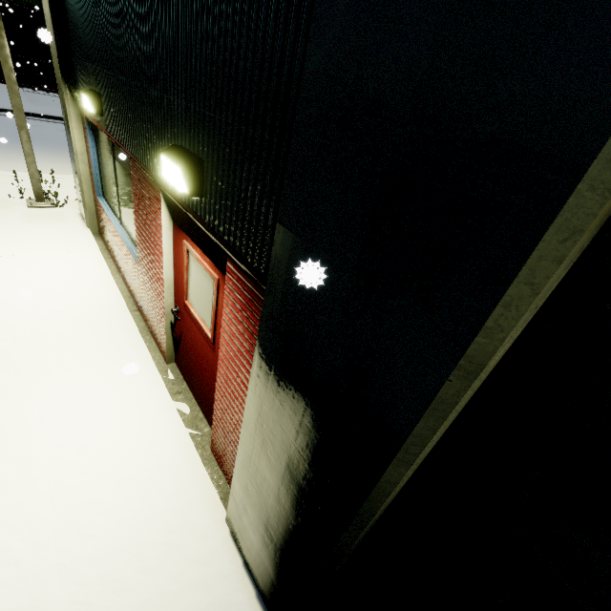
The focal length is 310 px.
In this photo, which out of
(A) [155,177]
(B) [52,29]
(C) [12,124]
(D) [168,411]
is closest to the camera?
(A) [155,177]

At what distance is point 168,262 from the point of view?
3.59m

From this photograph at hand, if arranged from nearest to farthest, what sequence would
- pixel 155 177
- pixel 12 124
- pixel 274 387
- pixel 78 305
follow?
1. pixel 274 387
2. pixel 155 177
3. pixel 78 305
4. pixel 12 124

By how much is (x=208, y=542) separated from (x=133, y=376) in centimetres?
221

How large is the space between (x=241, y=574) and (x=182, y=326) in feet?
8.42

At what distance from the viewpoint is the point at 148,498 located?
2.89 m

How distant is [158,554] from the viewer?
2576 millimetres

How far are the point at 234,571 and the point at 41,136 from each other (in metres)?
18.5

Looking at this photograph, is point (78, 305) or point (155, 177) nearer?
point (155, 177)

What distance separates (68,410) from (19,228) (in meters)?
5.23

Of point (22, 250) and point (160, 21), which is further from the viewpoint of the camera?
point (22, 250)

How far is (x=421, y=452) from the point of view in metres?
1.03

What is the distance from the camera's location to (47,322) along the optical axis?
4.43 metres

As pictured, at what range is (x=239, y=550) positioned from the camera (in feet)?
8.92

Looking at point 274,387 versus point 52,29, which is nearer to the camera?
point 274,387

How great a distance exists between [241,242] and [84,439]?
114 inches

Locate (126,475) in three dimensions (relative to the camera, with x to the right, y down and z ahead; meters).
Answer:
(-1.76, 1.68, 3.01)

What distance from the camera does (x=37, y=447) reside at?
3.05 meters

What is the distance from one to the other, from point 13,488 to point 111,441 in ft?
2.54

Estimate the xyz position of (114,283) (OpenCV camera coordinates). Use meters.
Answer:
(-3.47, -0.41, 5.54)

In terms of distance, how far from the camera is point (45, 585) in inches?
90.1

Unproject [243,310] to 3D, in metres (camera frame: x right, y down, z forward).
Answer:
(-0.44, 0.04, 2.20)

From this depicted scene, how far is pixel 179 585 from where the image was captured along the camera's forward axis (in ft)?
8.03
